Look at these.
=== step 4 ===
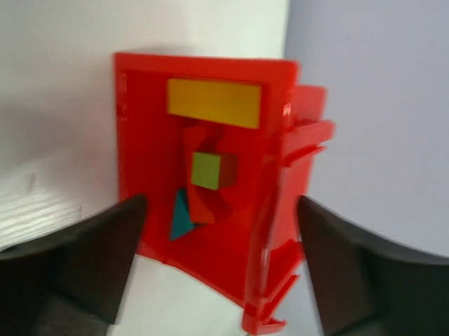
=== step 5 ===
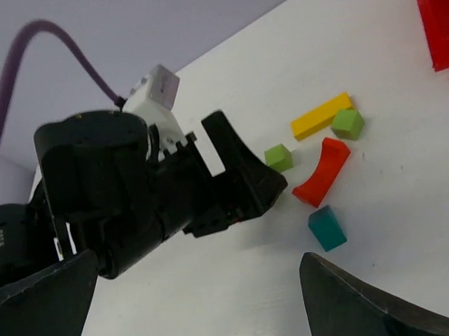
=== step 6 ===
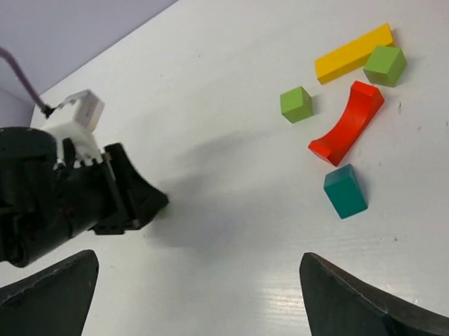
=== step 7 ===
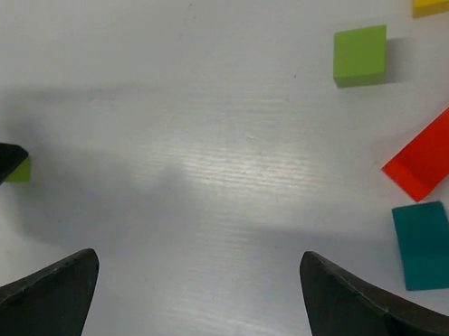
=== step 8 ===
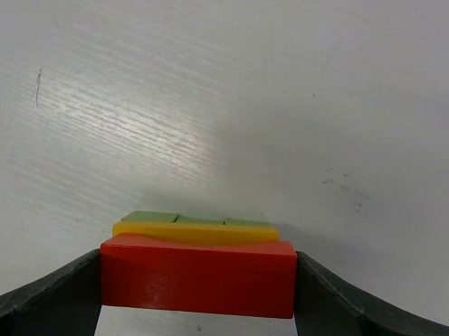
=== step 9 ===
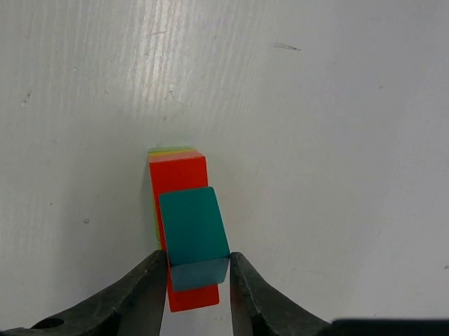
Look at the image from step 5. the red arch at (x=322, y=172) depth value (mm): 398
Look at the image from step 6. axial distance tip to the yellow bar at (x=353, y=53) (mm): 265
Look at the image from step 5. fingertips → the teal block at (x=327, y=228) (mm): 252
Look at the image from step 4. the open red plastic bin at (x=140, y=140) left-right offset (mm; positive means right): -55
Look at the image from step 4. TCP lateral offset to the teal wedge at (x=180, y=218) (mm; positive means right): -34
